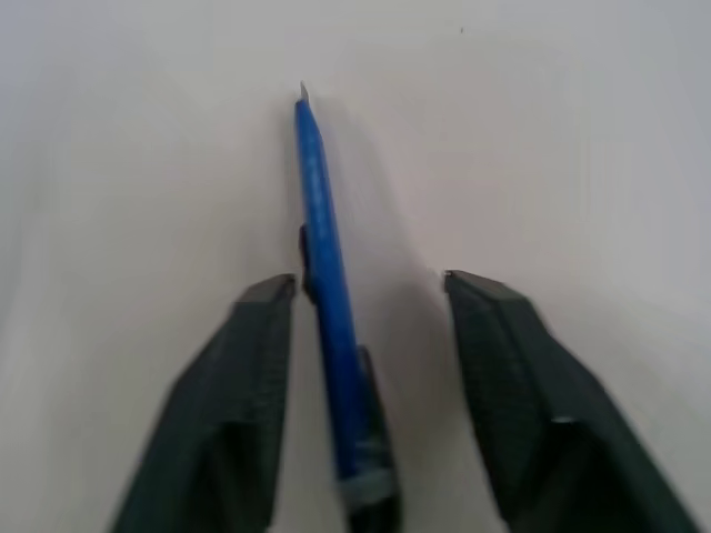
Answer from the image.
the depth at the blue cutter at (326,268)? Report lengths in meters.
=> 0.100
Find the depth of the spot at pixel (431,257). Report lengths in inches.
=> 4.3
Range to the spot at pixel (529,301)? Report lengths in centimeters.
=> 7.8
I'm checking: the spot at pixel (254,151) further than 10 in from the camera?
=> No
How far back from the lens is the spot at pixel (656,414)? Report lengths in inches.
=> 3.6
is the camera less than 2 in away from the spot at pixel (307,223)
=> No
